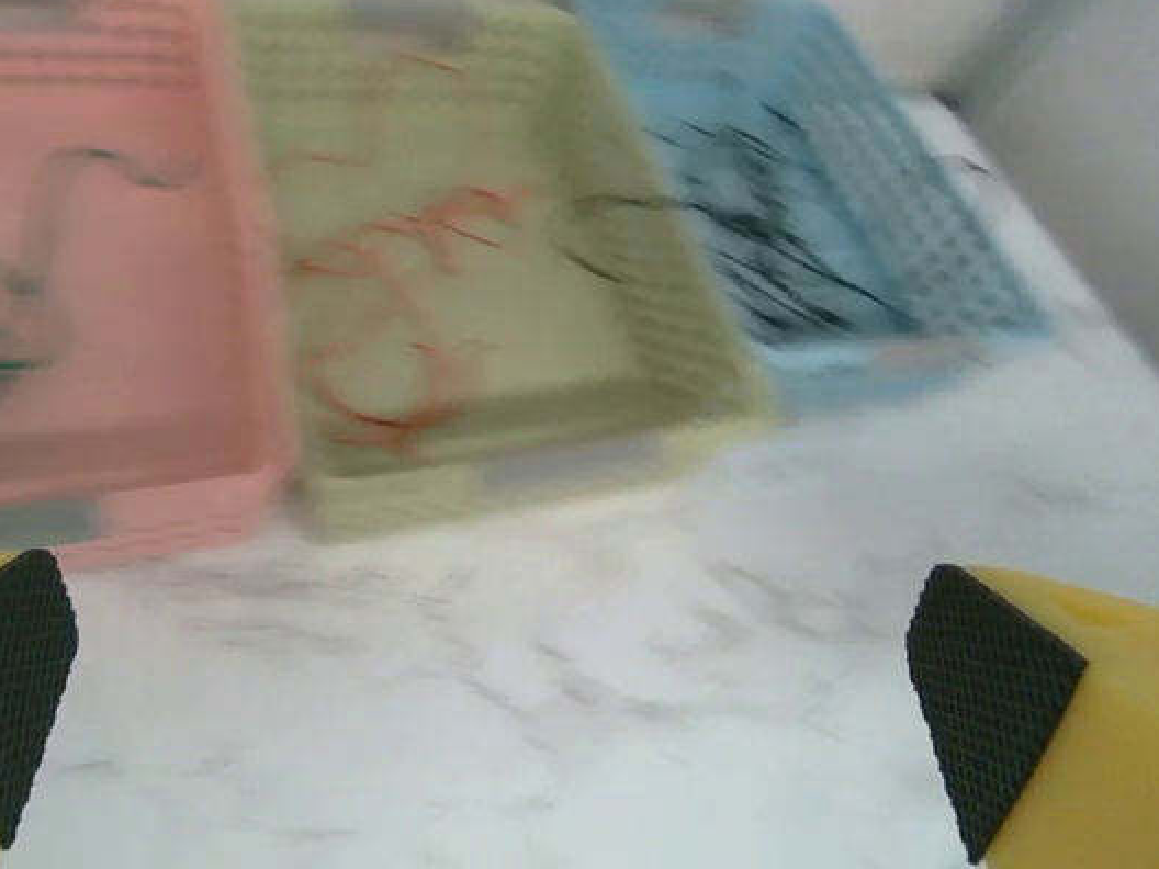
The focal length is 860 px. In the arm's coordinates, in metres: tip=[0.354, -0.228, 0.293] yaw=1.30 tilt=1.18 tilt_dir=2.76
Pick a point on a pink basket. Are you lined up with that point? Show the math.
Pink basket: at (31, 227)
Spot straight below the gripper: (291, 866)
Offset right in the picture ≈ -0.170 m
Offset up in the picture ≈ 0.266 m
Picture right, in the arm's axes = (cos(yaw), sin(yaw)) = (cos(1.30), sin(1.30)) = (0.267, 0.964)
Picture up, in the arm's axes = (-sin(yaw), cos(yaw)) = (-0.964, 0.267)
Move = offset right × picture right + offset up × picture up = -0.170 × (0.267, 0.964) + 0.266 × (-0.964, 0.267) = (-0.302, -0.093) m
Target = tip + move = (0.354, -0.228) + (-0.302, -0.093) = (0.052, -0.321) m
Distance to move = √((-0.302)² + (-0.093)²) = 0.316 m
Lined up (within 0.02 m)? 0.316 ≥ 0.02, so no
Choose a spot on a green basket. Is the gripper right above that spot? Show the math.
Green basket: at (611, 385)
Spot straight below the gripper: (291, 866)
Offset right in the picture ≈ 0.136 m
Offset up in the picture ≈ 0.231 m
Picture right, in the arm's axes = (cos(yaw), sin(yaw)) = (cos(1.30), sin(1.30)) = (0.267, 0.964)
Picture up, in the arm's axes = (-sin(yaw), cos(yaw)) = (-0.964, 0.267)
Move = offset right × picture right + offset up × picture up = 0.136 × (0.267, 0.964) + 0.231 × (-0.964, 0.267) = (-0.186, 0.193) m
Target = tip + move = (0.354, -0.228) + (-0.186, 0.193) = (0.168, -0.035) m
Distance to move = √((-0.186)² + 0.193²) = 0.268 m
Lined up (within 0.02 m)? 0.268 ≥ 0.02, so no
